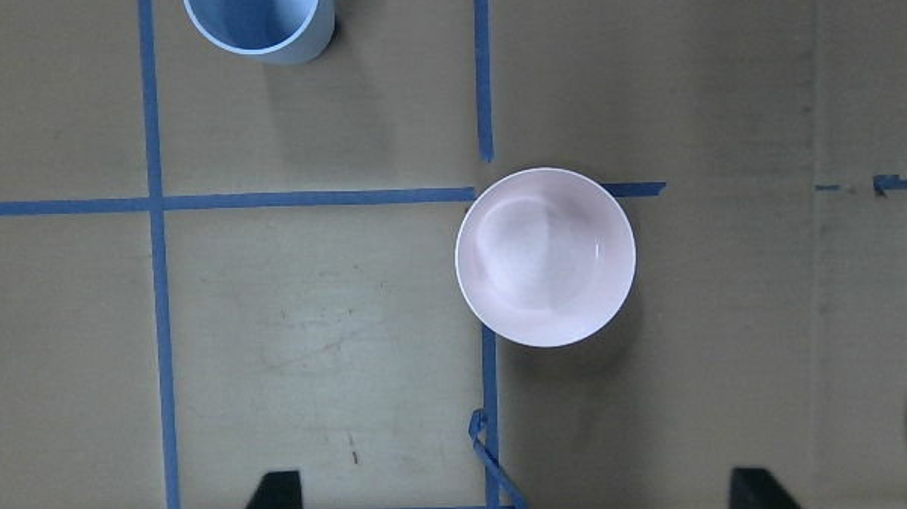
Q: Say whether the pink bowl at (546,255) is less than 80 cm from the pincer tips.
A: Yes.
